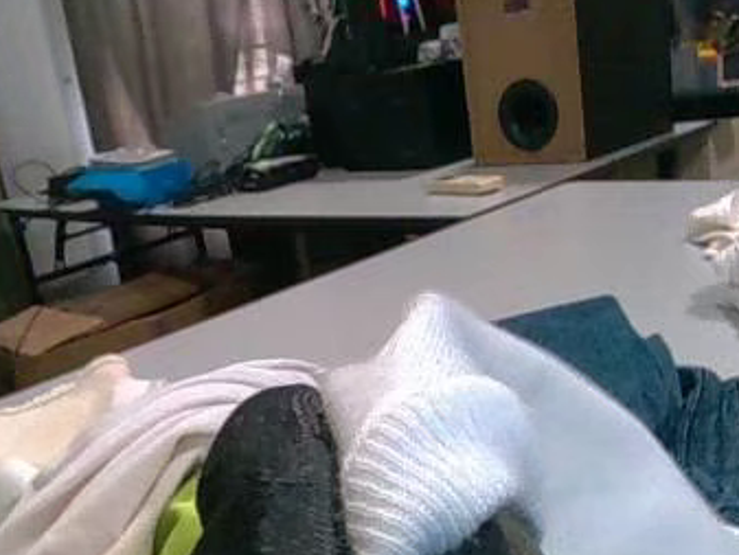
- the point at (676,189)/the point at (626,332) farther from lens: The point at (676,189).
- farthest of the point at (520,457) and the point at (60,406): The point at (60,406).
- the point at (314,444) distance to camera: 3.0 inches.
- the point at (665,417) depth estimate: 15.4 inches.
